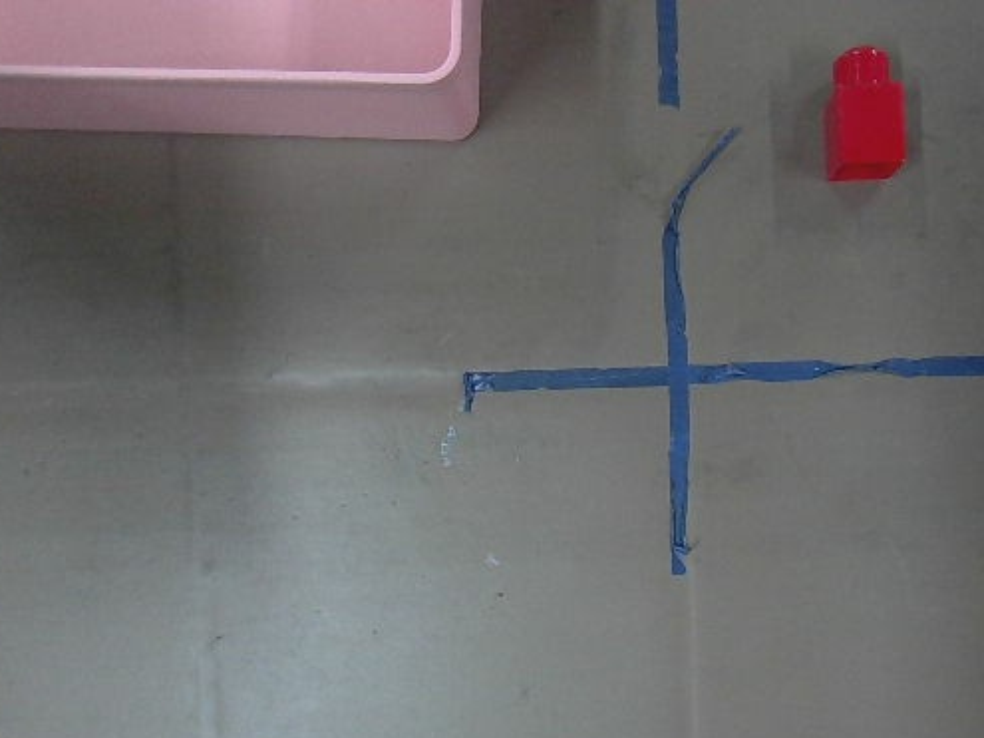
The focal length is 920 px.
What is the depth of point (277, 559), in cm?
47.8
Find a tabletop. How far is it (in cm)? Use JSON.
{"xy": [567, 655], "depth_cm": 47.8}
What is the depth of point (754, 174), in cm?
46.7
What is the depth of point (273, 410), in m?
0.475
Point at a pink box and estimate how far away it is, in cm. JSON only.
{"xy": [207, 106], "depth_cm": 40.8}
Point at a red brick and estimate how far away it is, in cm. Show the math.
Position in the image: (863, 114)
Edges: (866, 46), (866, 180)
Size in pixels = 180 - 46 = 134 px
True size ≈ 6.1 cm
Distance from the camera = focal length · true size / size in pixels = 920 · 6.1 / 134 = 41.9 cm
